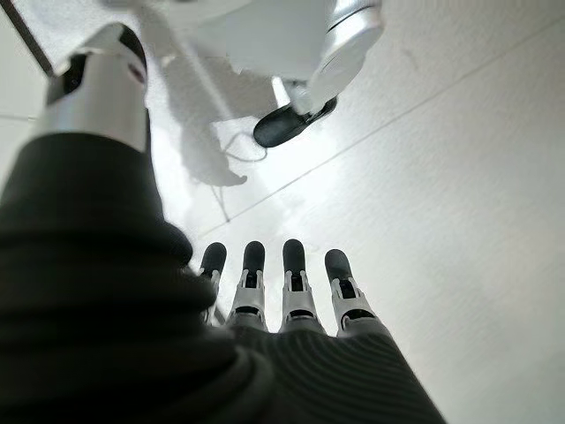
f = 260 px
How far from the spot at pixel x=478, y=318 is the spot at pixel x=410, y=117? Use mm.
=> 426 millimeters.
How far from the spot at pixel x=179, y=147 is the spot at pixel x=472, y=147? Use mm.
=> 525 millimeters.
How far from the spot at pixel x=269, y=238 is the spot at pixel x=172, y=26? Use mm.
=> 410 millimeters.
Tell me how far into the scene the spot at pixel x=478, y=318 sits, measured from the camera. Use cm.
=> 52.7 centimeters.
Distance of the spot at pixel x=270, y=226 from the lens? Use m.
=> 0.515 meters.
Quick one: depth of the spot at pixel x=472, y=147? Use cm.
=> 45.9 centimeters.
